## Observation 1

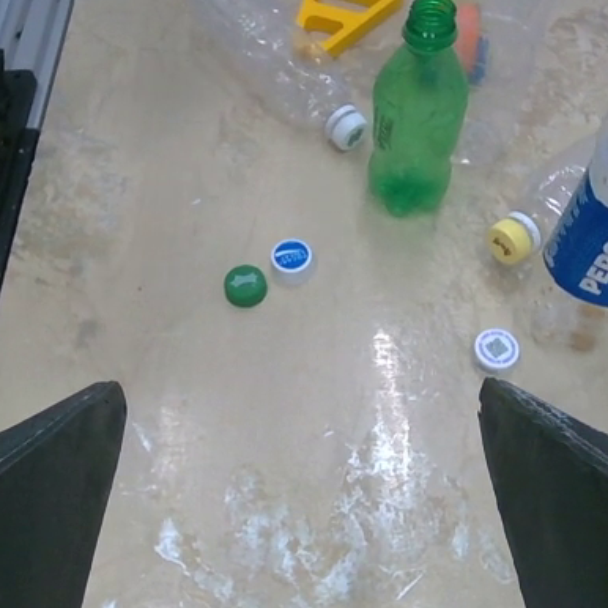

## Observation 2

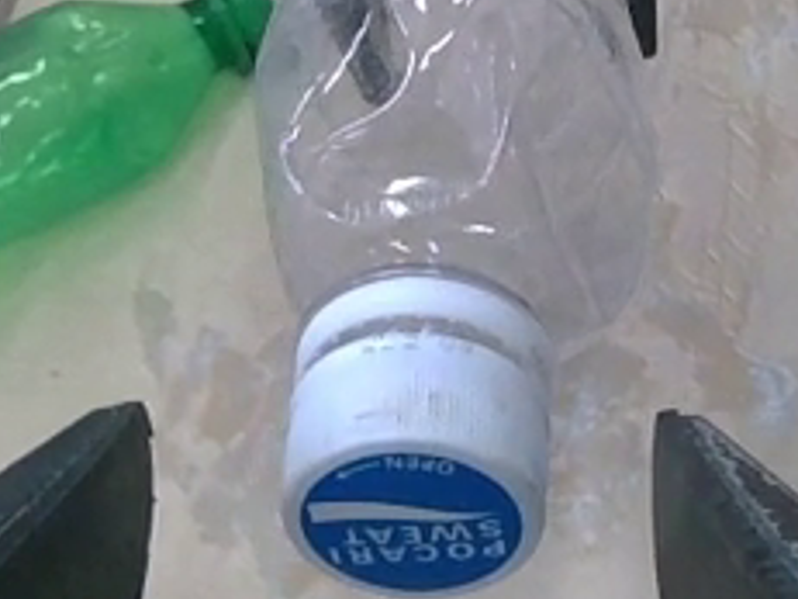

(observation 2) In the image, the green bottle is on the left.
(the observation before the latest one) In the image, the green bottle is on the right.
